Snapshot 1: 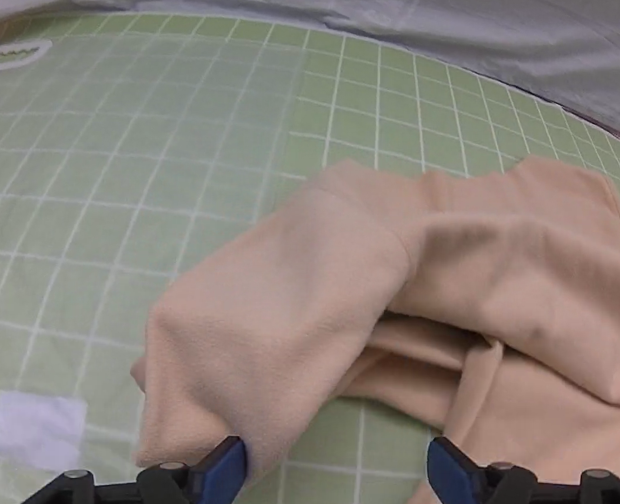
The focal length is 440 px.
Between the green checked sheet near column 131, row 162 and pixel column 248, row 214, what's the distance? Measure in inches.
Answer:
Around 3.8 inches, point to point.
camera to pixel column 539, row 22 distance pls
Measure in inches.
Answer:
Looks like 15.9 inches.
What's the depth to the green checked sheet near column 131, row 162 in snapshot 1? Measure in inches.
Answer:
It's about 11.4 inches away.
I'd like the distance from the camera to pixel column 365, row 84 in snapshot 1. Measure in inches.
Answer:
Its depth is about 15.2 inches.
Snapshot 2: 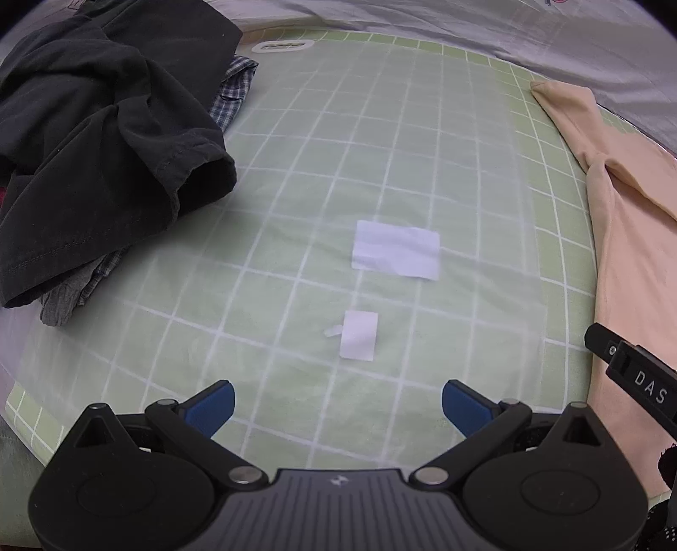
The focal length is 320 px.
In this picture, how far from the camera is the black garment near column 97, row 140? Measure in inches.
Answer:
Its depth is about 5.6 inches.
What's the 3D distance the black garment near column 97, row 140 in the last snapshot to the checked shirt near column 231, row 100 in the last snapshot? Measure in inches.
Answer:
Looks like 6.7 inches.
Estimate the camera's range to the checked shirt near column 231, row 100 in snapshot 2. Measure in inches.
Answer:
Roughly 10.4 inches from the viewpoint.
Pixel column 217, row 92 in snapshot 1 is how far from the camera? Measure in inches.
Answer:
It's about 13.6 inches away.
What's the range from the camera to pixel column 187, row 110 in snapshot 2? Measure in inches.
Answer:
About 7.4 inches from the camera.
